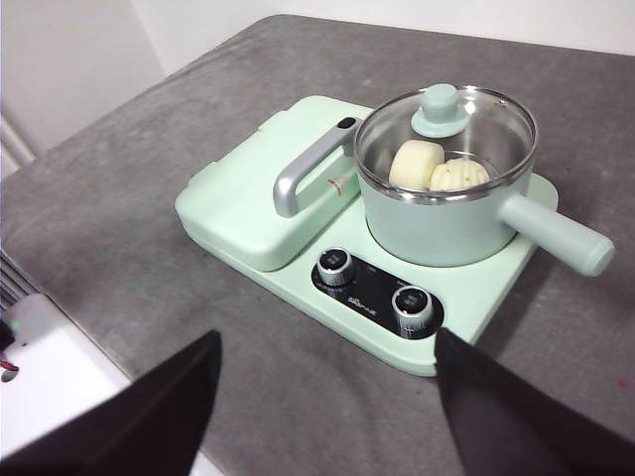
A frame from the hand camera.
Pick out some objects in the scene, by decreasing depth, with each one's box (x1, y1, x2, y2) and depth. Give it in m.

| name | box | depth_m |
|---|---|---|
| mint green electric cooker | [176, 87, 612, 376] | 0.455 |
| glass pot lid | [355, 85, 538, 204] | 0.405 |
| mint green saucepan | [355, 84, 615, 276] | 0.372 |

